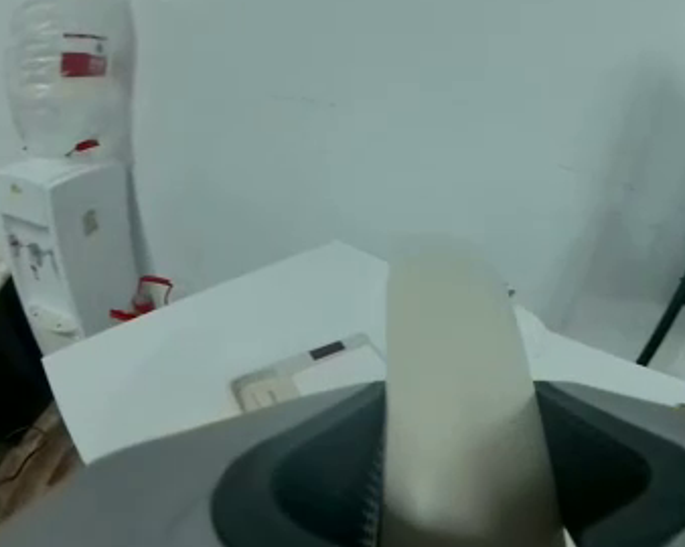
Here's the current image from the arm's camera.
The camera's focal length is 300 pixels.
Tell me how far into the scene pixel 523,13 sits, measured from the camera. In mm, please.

Roughly 490 millimeters.

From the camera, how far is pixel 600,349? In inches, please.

Around 36.2 inches.

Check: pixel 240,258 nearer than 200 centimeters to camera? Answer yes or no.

yes

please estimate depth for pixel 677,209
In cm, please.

It's about 61.0 centimeters away.

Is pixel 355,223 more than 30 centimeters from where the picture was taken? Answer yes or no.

yes

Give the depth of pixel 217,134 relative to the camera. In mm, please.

Roughly 768 millimeters from the viewpoint.

